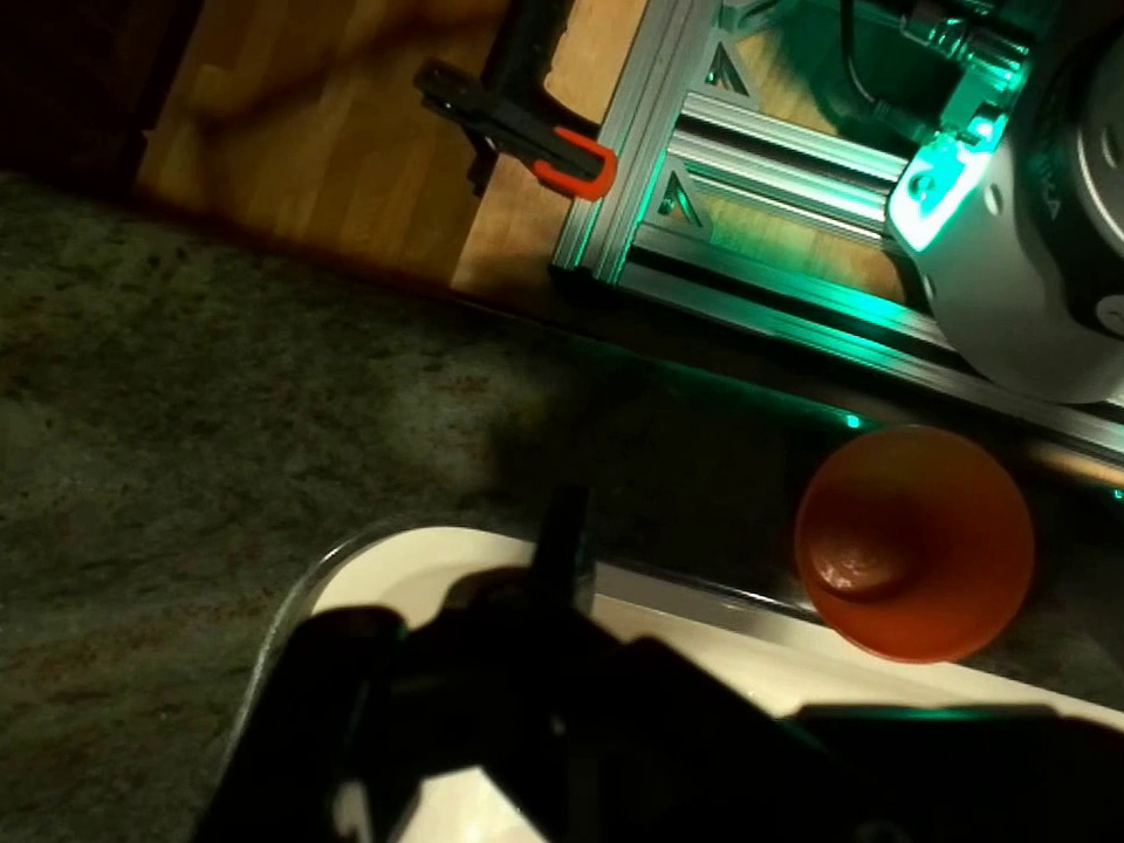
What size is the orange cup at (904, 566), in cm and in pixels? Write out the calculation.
Physical size ≈ 7.9 cm
Opposite edges: (867, 649), (964, 437)
Size in pixels = √((964 − 867)² + (649 − 437)²) = 233 px
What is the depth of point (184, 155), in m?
1.328
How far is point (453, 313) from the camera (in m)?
0.374
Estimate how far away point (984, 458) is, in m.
0.278
